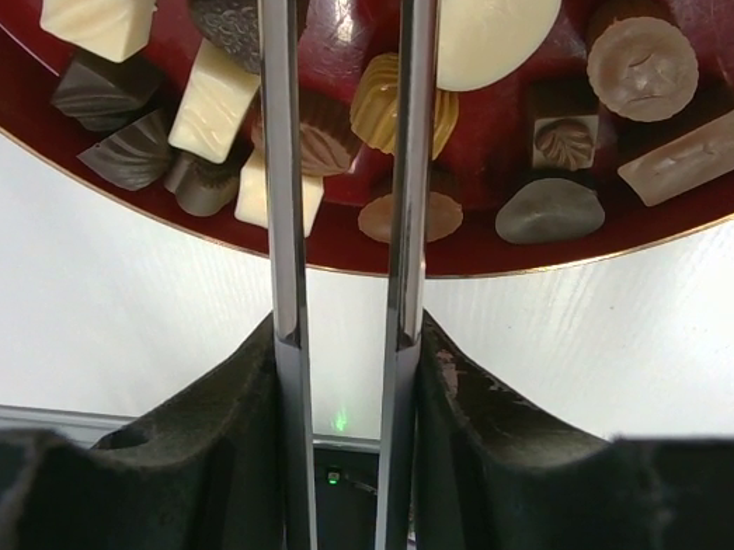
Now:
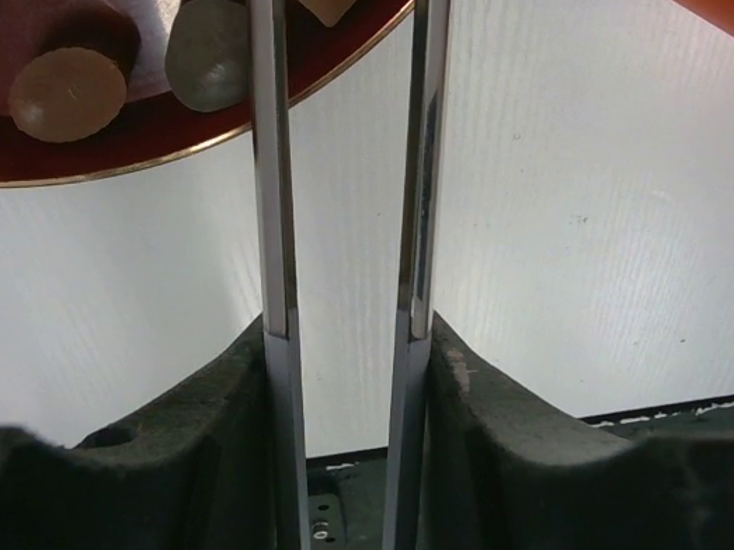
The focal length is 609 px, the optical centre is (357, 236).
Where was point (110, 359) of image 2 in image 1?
[341, 358]
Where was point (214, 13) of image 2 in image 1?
[558, 188]
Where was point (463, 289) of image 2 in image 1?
[661, 368]
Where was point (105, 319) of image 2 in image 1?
[351, 333]
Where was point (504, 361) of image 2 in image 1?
[672, 420]
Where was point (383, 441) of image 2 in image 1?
hidden
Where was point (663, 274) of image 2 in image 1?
out of view
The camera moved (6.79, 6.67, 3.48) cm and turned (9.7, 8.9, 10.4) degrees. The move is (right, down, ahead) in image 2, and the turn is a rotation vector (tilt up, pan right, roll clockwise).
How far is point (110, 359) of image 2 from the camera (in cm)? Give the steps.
Same point in image 1: (341, 358)
Lens distortion: small
With the camera's turn undone = (341, 358) rotated by (-9.7, -8.9, -10.4) degrees = (276, 482)
Shift in x = 276 - 110 = 166 px
Pixels from centre = 276 - 357 = -81 px
Depth = (focal length · move right - pixels from centre · move ahead) / shift = (609 · 6.79 - (-81) · 3.48) / 166 = (4135.11 - (-281.88)) / 166 = 4416.99 / 166 = 26.6 cm
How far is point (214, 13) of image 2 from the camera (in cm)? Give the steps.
Same point in image 1: (558, 188)
Lens distortion: small
With the camera's turn undone = (558, 188) rotated by (-9.7, -8.9, -10.4) degrees = (455, 265)
Shift in y = 265 - 13 = 252 px
Pixels from centre = 265 - 236 = 29 px
Depth = (focal length · move down - pixels from centre · move ahead) / shift = (609 · 6.67 - 29 · 3.48) / 252 = (4062.03 - 100.92) / 252 = 3961.11 / 252 = 15.7 cm
